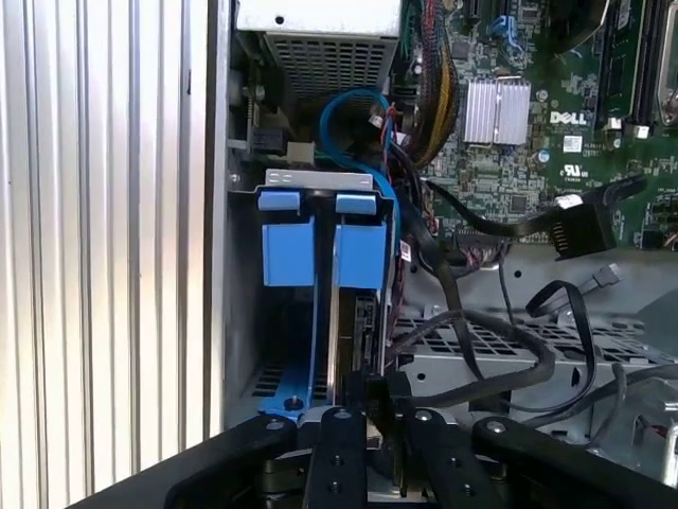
From where the picture was taken, the point at (464, 153) is about 30.1 centimetres away.
As far as I can tell, the point at (86, 50) is 32.1 centimetres from the camera.
Measured from the camera, the point at (589, 408) is 23.3 centimetres away.
Comparing the point at (350, 450) with the point at (655, 88), the object at greater depth is the point at (655, 88).
